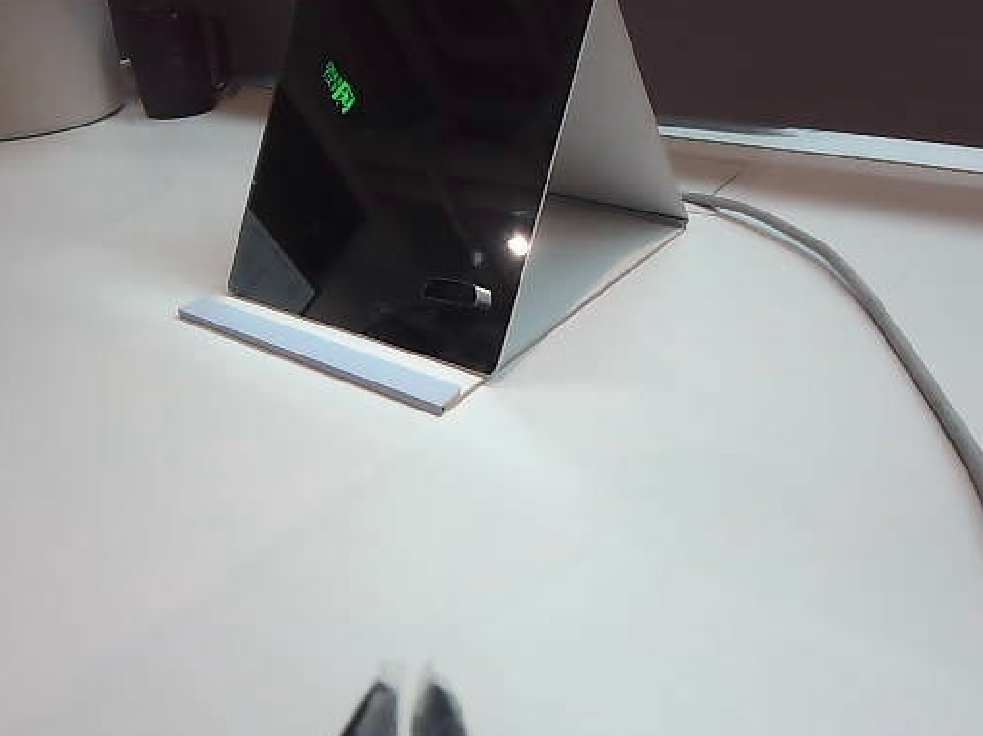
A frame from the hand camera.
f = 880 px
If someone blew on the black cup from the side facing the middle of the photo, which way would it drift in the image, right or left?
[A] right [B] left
B
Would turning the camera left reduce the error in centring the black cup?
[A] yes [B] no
A
